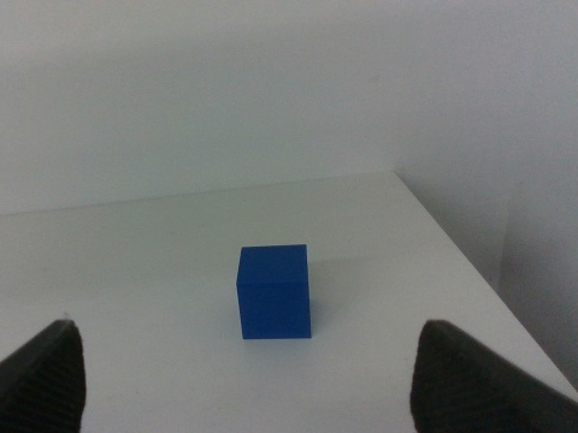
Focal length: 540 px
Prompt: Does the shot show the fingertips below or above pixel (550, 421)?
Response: above

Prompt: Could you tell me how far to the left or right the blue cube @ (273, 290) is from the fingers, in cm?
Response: 3.1 cm right

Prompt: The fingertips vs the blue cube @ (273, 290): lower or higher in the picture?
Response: lower

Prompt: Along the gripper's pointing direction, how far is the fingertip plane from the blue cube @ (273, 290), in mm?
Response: 230 mm

